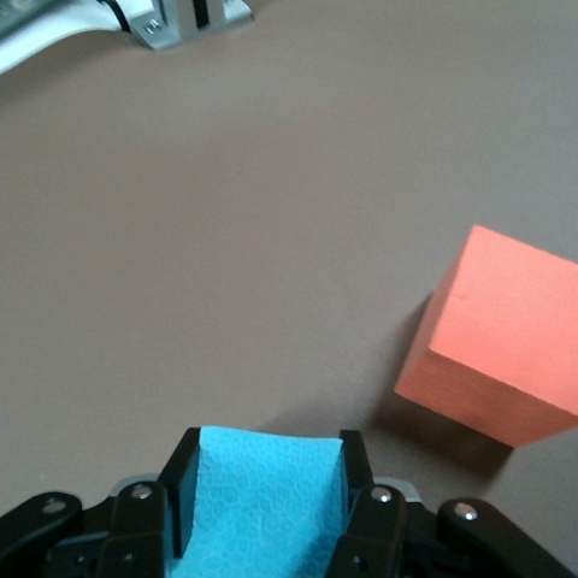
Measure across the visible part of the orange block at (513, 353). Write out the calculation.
True size ≈ 8.1 cm
Opposite edges: (483, 431), (552, 254)
Apparent size = √((552 - 483)² + (431 - 254)²) = 190 px
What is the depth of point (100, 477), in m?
0.199
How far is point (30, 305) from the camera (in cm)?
23.4
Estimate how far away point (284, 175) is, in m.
0.279
